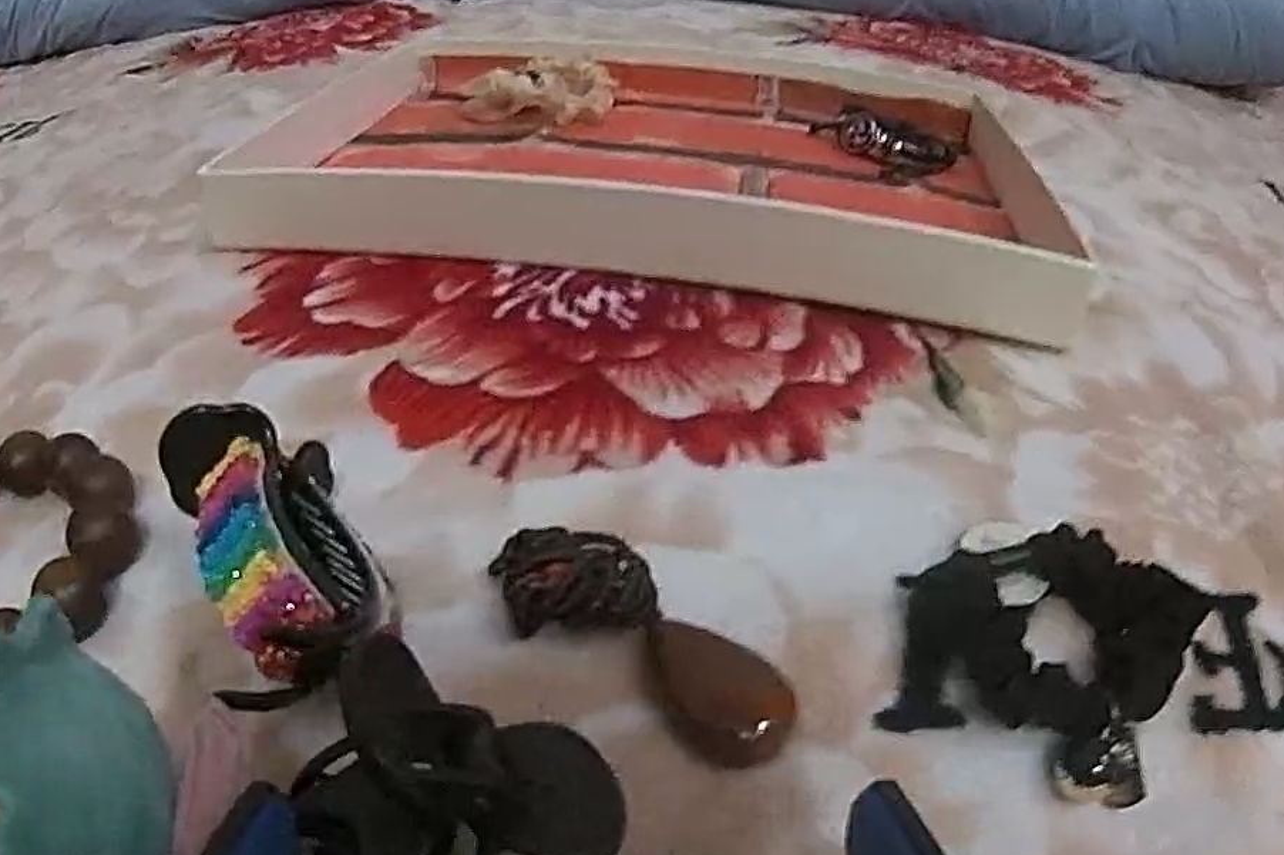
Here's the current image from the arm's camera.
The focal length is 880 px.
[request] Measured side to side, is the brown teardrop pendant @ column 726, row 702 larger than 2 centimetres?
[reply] yep
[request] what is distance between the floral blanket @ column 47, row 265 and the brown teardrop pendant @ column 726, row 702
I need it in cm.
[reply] 34.2
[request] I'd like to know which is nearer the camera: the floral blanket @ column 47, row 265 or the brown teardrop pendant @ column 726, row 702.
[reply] brown teardrop pendant
